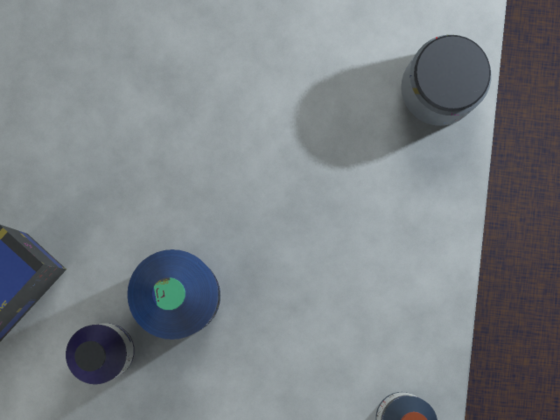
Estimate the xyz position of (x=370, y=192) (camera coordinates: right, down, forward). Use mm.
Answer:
(102, -19, 1800)

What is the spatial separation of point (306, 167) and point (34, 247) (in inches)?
12.73

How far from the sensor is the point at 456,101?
1.686 m

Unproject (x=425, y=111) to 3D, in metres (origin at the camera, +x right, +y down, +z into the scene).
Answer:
(0.158, -0.107, 1.730)

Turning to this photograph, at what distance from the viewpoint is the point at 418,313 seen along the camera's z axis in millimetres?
1793

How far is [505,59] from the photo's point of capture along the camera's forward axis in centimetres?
267.2

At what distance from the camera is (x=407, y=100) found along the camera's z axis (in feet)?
5.822

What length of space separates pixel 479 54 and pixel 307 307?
0.344 meters

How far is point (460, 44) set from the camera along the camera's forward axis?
1690 millimetres

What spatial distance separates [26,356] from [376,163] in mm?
449

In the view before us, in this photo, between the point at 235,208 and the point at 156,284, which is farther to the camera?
the point at 235,208

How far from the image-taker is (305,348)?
5.865ft

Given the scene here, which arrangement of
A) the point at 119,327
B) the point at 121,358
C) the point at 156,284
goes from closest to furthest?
the point at 156,284, the point at 121,358, the point at 119,327

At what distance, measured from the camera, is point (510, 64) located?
8.764 feet

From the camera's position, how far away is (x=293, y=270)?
5.881ft

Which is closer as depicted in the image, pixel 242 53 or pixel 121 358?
pixel 121 358

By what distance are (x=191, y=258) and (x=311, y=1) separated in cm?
40.5
